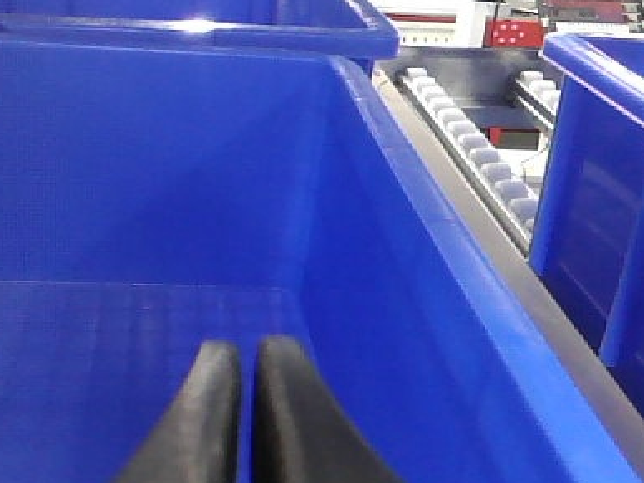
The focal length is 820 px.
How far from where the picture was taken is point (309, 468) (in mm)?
84

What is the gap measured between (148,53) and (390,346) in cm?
22.3

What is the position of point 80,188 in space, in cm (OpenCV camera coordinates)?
(-14.5, -3.2, 48.3)

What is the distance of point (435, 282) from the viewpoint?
0.288 meters

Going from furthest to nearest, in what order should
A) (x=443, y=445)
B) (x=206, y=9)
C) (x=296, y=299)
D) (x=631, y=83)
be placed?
(x=206, y=9) > (x=296, y=299) > (x=631, y=83) > (x=443, y=445)

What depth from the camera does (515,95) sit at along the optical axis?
109.0 cm

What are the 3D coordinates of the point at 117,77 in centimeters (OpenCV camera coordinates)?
(-11.6, -9.3, 45.3)

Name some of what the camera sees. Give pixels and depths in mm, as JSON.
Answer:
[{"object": "blue bin", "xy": [70, 160], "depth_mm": 474}]

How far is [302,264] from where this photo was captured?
52.5 centimetres

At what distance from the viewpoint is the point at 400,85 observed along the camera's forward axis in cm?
105.3

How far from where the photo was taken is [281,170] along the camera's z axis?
1.632ft

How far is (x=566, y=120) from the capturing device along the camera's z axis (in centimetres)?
53.8

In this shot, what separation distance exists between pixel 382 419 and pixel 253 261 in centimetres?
19.9

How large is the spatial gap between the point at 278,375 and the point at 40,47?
1.269 ft

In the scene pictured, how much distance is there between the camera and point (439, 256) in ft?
0.938

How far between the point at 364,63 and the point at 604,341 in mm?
213

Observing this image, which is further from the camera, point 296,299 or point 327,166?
point 296,299

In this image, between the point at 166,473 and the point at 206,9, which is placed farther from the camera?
the point at 206,9
